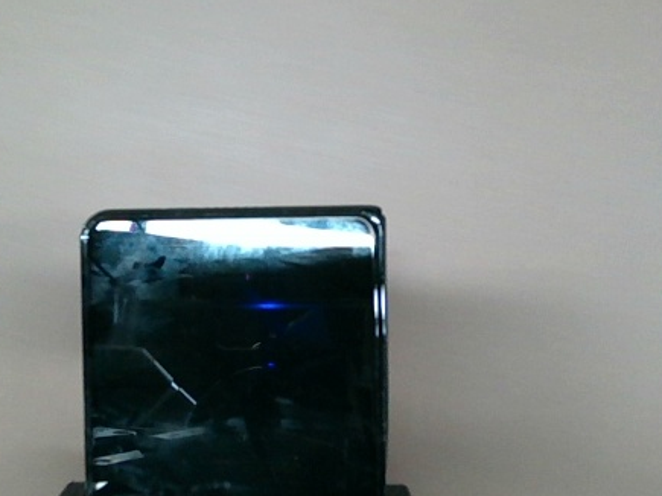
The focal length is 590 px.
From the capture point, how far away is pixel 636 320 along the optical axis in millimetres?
221

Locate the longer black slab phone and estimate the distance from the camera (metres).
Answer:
[233,384], 0.127 metres

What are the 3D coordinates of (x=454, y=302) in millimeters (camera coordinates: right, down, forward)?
(43, 19, 214)

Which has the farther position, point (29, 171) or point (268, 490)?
point (29, 171)

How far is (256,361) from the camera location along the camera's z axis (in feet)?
0.418

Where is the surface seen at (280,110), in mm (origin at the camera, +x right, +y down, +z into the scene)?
(-18, -47, 204)

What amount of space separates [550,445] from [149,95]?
0.190m

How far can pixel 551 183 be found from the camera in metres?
0.215

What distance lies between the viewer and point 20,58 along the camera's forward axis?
0.194m

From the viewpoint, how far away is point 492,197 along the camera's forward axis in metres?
0.213

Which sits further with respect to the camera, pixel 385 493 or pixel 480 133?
pixel 480 133

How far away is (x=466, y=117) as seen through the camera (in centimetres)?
21.1

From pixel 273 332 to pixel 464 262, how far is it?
105mm

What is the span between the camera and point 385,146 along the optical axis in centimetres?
20.9

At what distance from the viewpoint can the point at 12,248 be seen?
0.197 metres

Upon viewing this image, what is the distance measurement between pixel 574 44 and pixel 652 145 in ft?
0.146

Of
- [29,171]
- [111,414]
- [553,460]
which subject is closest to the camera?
[111,414]

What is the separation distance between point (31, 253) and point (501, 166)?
0.167 metres
